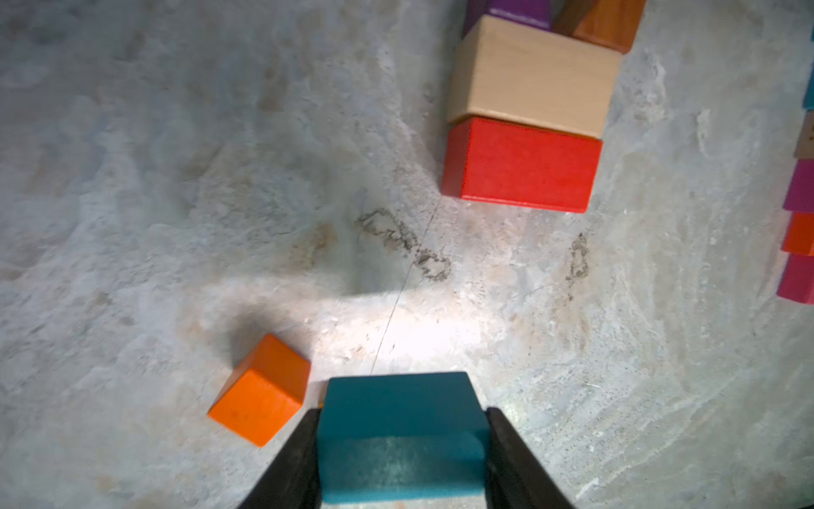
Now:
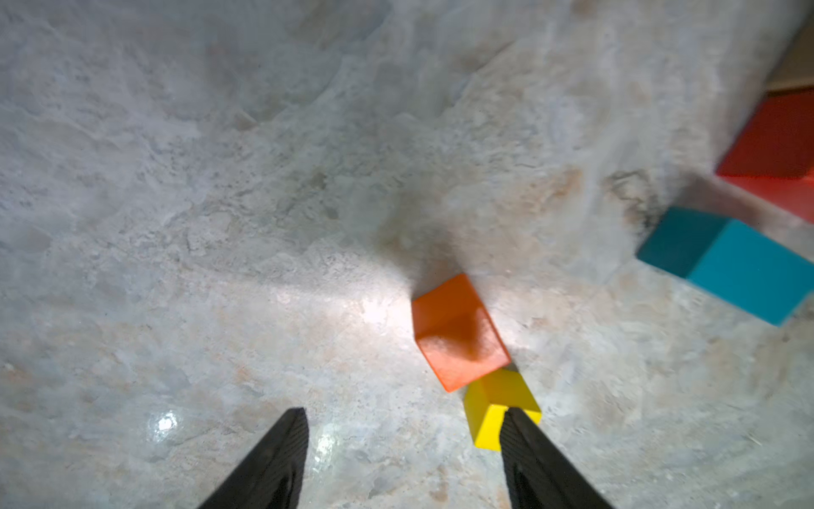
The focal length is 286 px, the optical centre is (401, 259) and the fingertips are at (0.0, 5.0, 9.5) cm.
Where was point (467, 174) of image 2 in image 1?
[233, 254]
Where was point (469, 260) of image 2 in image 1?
[270, 321]
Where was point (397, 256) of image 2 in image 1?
[203, 337]
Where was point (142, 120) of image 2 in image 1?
out of view
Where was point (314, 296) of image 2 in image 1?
[143, 393]
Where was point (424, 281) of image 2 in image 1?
[237, 350]
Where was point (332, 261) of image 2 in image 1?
[146, 360]
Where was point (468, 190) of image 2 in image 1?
[241, 266]
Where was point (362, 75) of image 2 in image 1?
[104, 205]
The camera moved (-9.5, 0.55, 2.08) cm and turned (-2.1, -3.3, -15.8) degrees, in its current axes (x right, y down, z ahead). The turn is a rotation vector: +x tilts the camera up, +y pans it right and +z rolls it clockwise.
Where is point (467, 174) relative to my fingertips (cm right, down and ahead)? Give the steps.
In image 1: (233, 254)
Lens distortion: small
Corrected for the turn = (233, 254) rotated by (2.1, 3.3, 15.8) degrees = (262, 202)
Shift in x = 262 - 467 = -205 px
Pixels from centre = 262 - 401 = -139 px
Depth = (focal length · move right - pixels from centre · move ahead) / shift = (286 · (-9.5) - (-139) · 2.08) / (-205) = (-2717 - (-289.12)) / (-205) = -2427.88 / (-205) = 11.8 cm
Right of the camera ≈ 2.7 cm
Down from the camera ≈ -3.3 cm
Offset = (right, down, depth) - fingertips = (2.7, -3.3, 11.8) - (0.0, 5.0, 9.5) = (2.7, -8.3, 2.3) cm
If I closed now, would that point be between the fingertips? no
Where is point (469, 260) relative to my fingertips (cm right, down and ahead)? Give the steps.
In image 1: (270, 321)
Lens distortion: small
Corrected for the turn = (270, 321) rotated by (2.1, 3.3, 15.8) degrees = (280, 274)
Shift in x = 280 - 469 = -189 px
Pixels from centre = 280 - 401 = -121 px
Depth = (focal length · move right - pixels from centre · move ahead) / shift = (286 · (-9.5) - (-121) · 2.08) / (-189) = (-2717 - (-251.68)) / (-189) = -2465.32 / (-189) = 13.0 cm
Right of the camera = (x - centre x) · depth / focal length = (469 - 401) · 13.0 / 286 = 3.1 cm
Down from the camera = (y - centre y) · depth / focal length = (260 - 259) · 13.0 / 286 = 0.0 cm
Offset = (right, down, depth) - fingertips = (3.1, 0.0, 13.0) - (0.0, 5.0, 9.5) = (3.1, -5.0, 3.5) cm
If I closed now, would that point be between the fingertips? no
